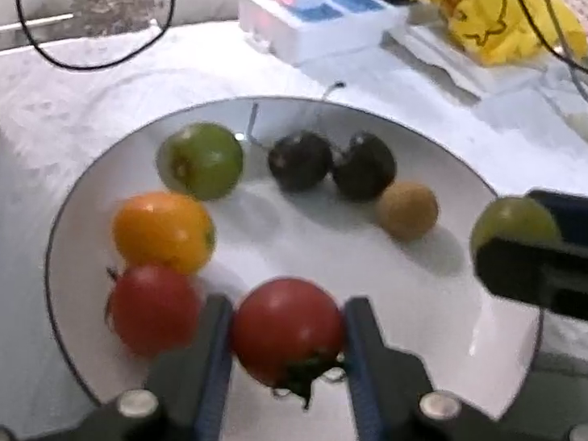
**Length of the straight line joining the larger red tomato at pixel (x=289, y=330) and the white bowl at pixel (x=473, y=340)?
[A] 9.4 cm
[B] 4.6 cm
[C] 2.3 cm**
A

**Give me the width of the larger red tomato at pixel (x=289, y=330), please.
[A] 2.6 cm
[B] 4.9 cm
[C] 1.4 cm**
A

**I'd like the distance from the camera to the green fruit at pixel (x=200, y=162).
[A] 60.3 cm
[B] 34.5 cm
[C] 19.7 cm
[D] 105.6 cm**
C

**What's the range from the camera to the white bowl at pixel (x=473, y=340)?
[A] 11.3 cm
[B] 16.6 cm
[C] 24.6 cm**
B

